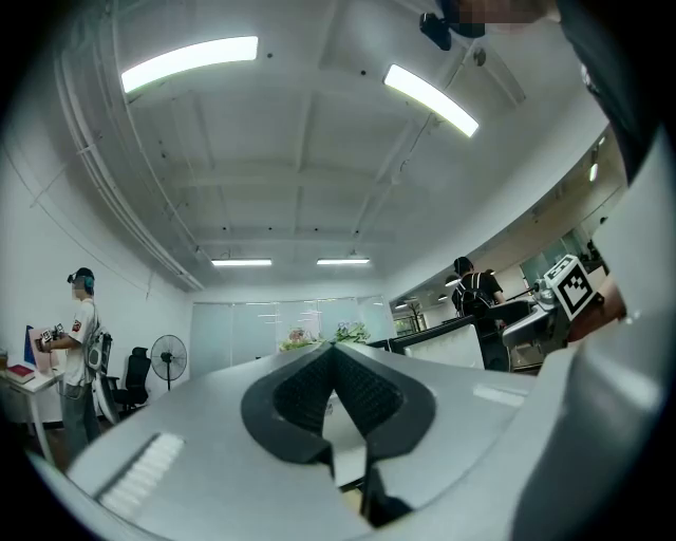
The spot at <319, 348> sits 0.10 m from the camera.
The estimated depth of the spot at <443, 156> from the camera is 2.44 m.
In this photo, of the spot at <353, 122> and the spot at <375, 151>, the more distant one is the spot at <375, 151>.
The additional distance from the camera to the spot at <334, 283>, beyond the spot at <266, 126>, is 3.32 m.
The estimated depth of the spot at <284, 320> from the camera is 4.06 m.
Measured in 3D, the distance from the spot at <334, 283> to the spot at <284, 320> is 1.91 m.
